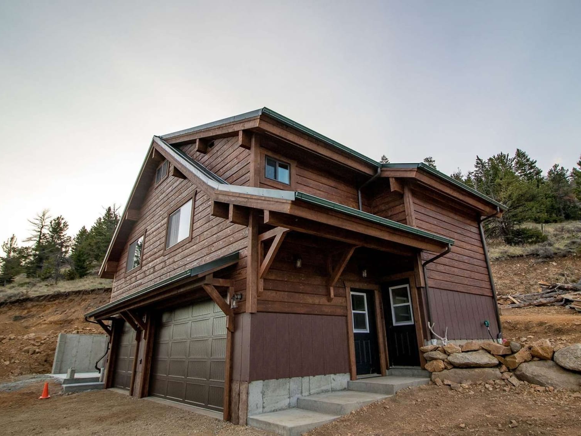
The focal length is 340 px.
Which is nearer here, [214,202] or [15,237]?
[214,202]

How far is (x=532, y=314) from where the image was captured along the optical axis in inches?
584

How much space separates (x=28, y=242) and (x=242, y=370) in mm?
41946

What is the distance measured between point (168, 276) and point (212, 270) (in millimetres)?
4150

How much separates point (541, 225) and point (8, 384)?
38772mm

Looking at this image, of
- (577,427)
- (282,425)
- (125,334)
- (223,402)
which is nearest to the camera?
(577,427)

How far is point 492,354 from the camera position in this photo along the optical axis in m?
6.29

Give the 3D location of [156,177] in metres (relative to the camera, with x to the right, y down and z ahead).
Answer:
(-4.85, -1.48, 12.49)

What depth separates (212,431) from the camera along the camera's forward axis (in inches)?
215

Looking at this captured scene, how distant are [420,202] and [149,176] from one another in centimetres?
957

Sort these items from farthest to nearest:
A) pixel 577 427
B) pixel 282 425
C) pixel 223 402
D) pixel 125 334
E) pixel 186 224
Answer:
pixel 125 334 > pixel 186 224 > pixel 223 402 > pixel 282 425 > pixel 577 427

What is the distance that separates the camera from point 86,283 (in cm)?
2882

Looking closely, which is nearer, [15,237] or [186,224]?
[186,224]

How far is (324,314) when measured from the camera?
7148 millimetres

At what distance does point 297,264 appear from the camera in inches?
268

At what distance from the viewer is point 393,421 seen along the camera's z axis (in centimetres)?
490

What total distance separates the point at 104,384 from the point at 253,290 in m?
9.72

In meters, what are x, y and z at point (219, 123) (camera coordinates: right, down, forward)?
(-1.78, -2.35, 8.53)

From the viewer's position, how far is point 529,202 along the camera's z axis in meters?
29.6

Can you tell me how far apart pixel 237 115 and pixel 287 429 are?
244 inches

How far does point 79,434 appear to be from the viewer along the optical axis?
5.99 metres

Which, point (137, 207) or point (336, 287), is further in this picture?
point (137, 207)

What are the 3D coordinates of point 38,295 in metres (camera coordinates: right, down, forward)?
(-18.89, 5.82, 26.06)
